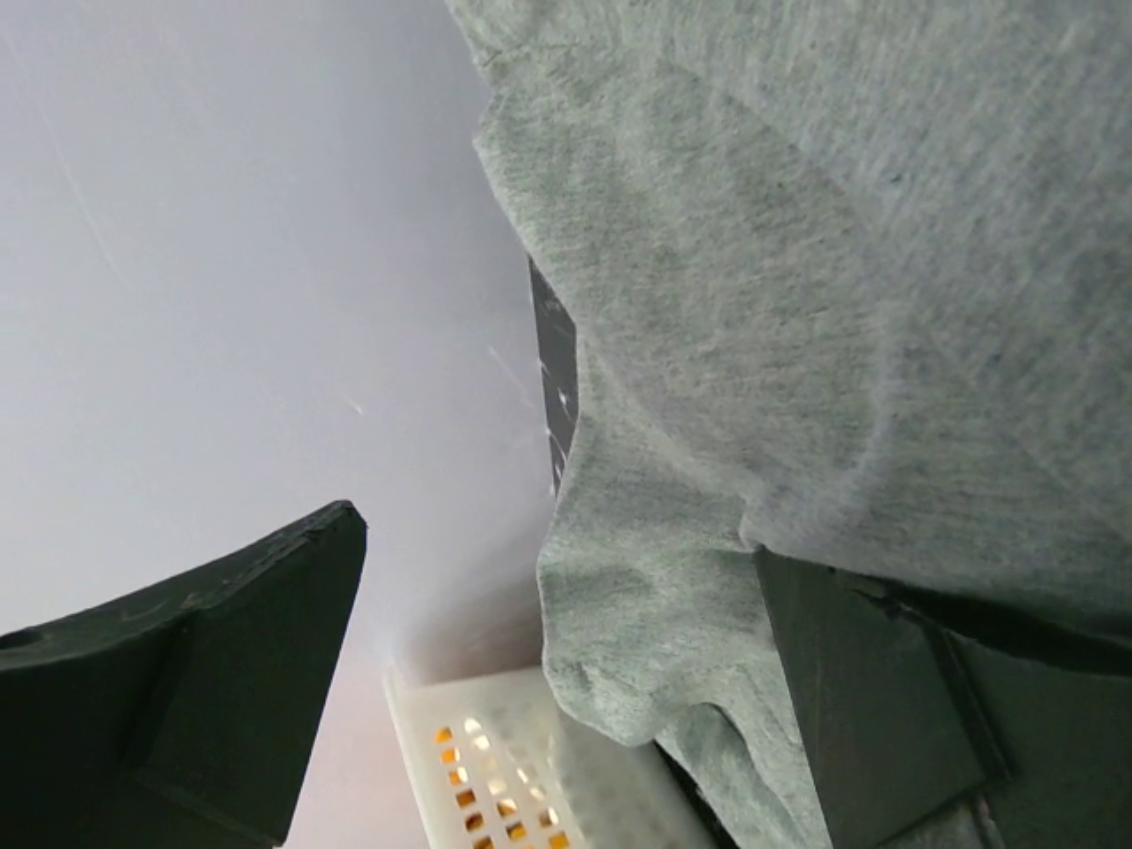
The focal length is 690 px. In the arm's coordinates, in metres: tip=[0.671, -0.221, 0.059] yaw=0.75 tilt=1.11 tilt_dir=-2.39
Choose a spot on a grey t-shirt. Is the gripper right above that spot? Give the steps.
Grey t-shirt: pixel (826, 230)
Spot straight below the gripper: (559, 520)
Error right in the image ≈ 0.022 m
Error up in the image ≈ 0.078 m
Image right, in the arm's axes = (cos(yaw), sin(yaw)) = (cos(0.75), sin(0.75)) = (0.732, 0.682)
Image up, in the arm's axes = (-sin(yaw), cos(yaw)) = (-0.682, 0.732)
Move = error right × image right + error up × image up = 0.022 × (0.732, 0.682) + 0.078 × (-0.682, 0.732) = (-0.037, 0.072) m
New position = tip + move = (0.671, -0.221) + (-0.037, 0.072) = (0.634, -0.149) m
Distance to move = √((-0.037)² + 0.072²) = 0.081 m
Lined up (within 0.02 m)? 0.081 ≥ 0.02, so no
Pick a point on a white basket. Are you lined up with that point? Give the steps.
White basket: pixel (508, 773)
Spot straight below the gripper: (559, 520)
Error right in the image ≈ -0.006 m
Error up in the image ≈ -0.196 m
Image right, in the arm's axes = (cos(yaw), sin(yaw)) = (cos(0.75), sin(0.75)) = (0.732, 0.682)
Image up, in the arm's axes = (-sin(yaw), cos(yaw)) = (-0.682, 0.732)
Move = error right × image right + error up × image up = -0.006 × (0.732, 0.682) + (-0.196) × (-0.682, 0.732) = (0.129, -0.148) m
New position = tip + move = (0.671, -0.221) + (0.129, -0.148) = (0.800, -0.369) m
Distance to move = √(0.129² + (-0.148)²) = 0.196 m
Lined up (within 0.02 m)? 0.196 ≥ 0.02, so no
